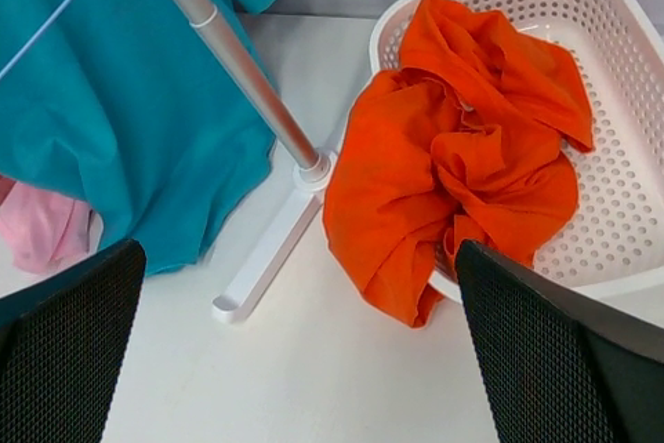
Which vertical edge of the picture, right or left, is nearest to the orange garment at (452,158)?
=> right
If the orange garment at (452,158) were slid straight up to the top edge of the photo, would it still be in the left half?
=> no
